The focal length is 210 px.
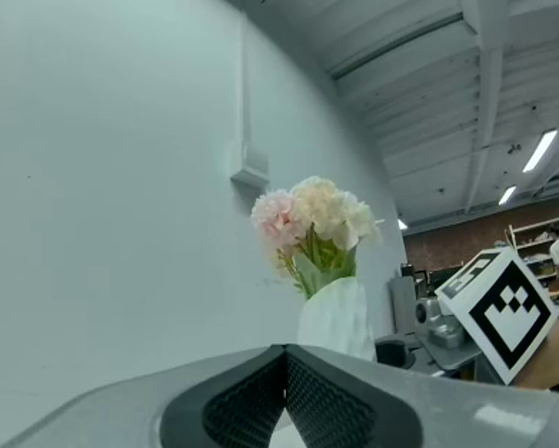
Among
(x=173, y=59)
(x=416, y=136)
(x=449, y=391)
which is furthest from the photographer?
(x=416, y=136)

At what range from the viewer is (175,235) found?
36.7cm

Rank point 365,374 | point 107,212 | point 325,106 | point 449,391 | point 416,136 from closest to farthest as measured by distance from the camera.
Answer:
point 449,391 → point 365,374 → point 107,212 → point 325,106 → point 416,136

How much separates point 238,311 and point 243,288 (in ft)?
0.17

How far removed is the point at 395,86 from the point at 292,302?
198.3 cm

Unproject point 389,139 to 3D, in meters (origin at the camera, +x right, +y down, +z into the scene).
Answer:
(1.193, -0.945, 2.134)

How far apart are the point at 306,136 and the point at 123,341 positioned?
0.92m

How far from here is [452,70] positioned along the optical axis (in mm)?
1320

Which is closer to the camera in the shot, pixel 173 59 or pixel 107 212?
pixel 107 212

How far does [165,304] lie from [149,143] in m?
0.30

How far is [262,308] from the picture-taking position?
457mm

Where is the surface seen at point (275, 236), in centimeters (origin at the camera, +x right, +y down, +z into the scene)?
(-0.3, 1.0, 16.6)

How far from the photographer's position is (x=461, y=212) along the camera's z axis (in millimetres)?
3274

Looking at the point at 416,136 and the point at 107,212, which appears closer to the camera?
the point at 107,212

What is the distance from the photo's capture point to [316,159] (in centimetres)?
90.1

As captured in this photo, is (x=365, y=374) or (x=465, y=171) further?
(x=465, y=171)

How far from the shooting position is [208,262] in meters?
0.40

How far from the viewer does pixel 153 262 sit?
323 millimetres

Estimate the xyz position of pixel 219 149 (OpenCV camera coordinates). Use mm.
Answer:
(-147, -183, 512)

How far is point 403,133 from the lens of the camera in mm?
2050

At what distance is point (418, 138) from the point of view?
2.08m

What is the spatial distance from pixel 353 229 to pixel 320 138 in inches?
37.69

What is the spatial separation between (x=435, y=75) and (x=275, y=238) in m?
2.22
